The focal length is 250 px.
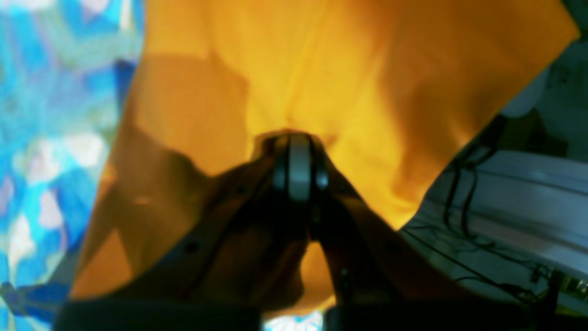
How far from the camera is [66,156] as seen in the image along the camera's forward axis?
8.4 cm

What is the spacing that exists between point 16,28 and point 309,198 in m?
0.103

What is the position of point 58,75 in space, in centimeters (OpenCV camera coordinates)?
(-7.5, -2.9, 7.6)

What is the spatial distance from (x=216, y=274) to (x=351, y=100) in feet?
0.348

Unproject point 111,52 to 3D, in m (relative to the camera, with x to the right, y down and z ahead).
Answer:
(-0.061, -0.038, 0.081)

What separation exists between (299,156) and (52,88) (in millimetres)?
82

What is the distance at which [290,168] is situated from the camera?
0.308 feet

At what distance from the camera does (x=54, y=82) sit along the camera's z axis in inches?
3.00

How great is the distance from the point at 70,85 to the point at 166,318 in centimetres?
8.2

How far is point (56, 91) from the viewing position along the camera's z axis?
77mm

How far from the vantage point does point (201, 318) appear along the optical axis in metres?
0.039

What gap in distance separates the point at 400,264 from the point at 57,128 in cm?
11.1

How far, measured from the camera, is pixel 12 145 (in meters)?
0.076

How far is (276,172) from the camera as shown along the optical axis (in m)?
0.095

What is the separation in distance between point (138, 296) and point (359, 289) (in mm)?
54

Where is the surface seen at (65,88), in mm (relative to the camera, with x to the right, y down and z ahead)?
(-74, -25, 78)

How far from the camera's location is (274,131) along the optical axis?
12.3 centimetres

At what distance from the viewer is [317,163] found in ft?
0.317
